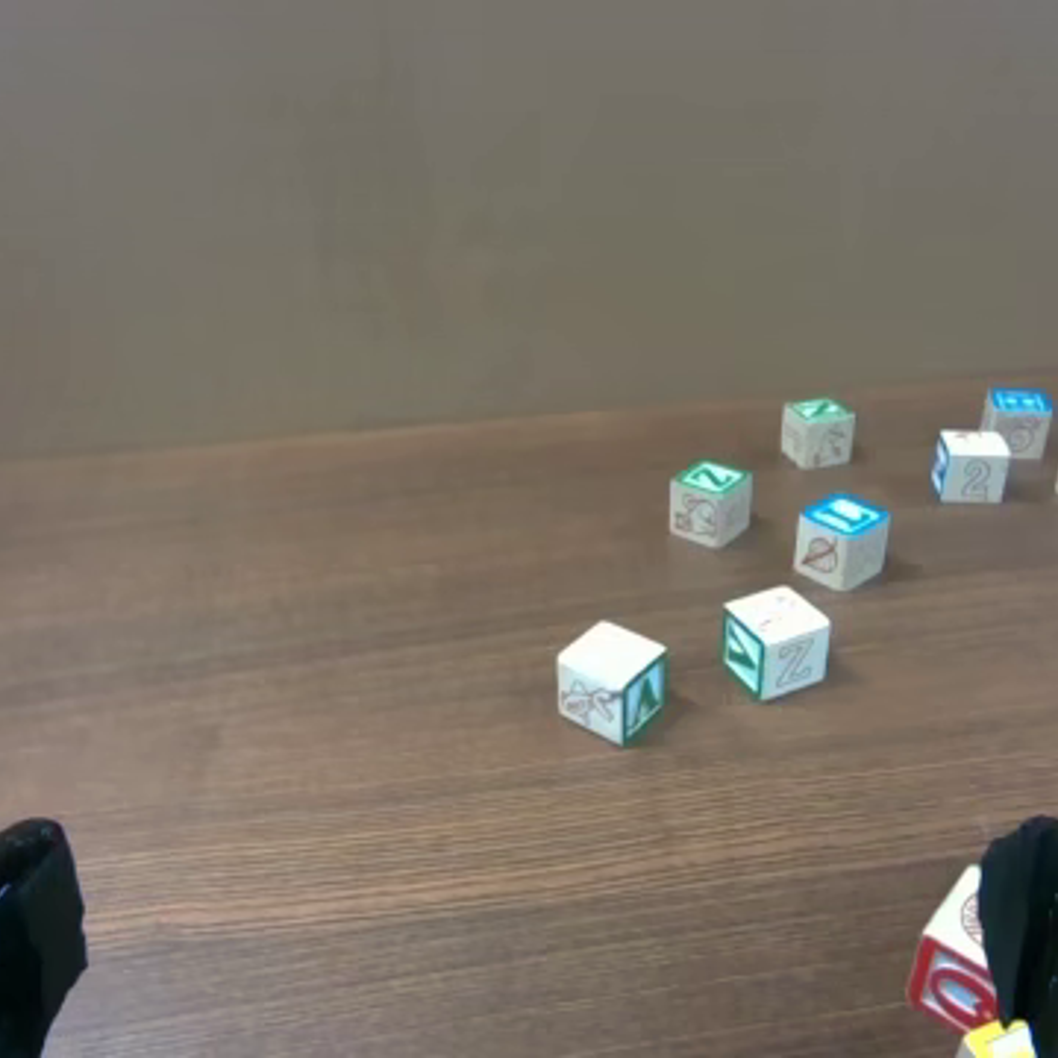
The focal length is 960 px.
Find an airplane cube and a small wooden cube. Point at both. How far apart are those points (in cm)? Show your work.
Airplane cube: at (771, 618), depth ≈ 36.5 cm
Small wooden cube: at (712, 489), depth ≈ 46.1 cm
Gap across the image ≈ 5.4 cm
Depth gap = 46.1 − 36.5 = 9.6 cm
Total distance = √(gap across the image² + depth gap²) = √(5.4² + 9.6²) = 11.0 cm
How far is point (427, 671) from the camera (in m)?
0.394
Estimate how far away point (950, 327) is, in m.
0.631
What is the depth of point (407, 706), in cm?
37.6
